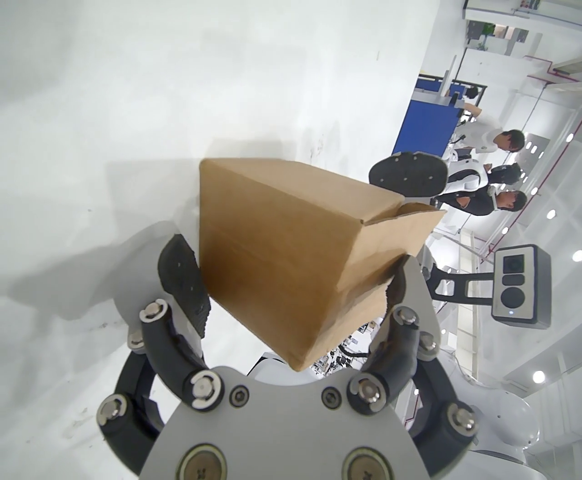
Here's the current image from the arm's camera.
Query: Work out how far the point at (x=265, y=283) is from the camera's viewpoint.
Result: 4.0 inches.
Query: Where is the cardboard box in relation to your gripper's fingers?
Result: The cardboard box is between the two fingers of the gripper.
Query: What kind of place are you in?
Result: It looks like a bright indoor workshop or lab with white walls and ceiling lights.
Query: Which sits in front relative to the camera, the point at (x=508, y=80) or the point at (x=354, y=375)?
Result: The point at (x=354, y=375).
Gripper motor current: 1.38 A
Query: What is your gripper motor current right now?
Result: My gripper motor current is 1.38 A.
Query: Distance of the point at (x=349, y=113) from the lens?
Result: 8.7 inches.
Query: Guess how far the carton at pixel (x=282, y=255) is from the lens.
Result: 3.5 inches.
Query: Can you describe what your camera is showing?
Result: A two-fingered gripper is around a brown cardboard box near a plain white surface, with people, a blue panel and other equipment in a bright room in the background.
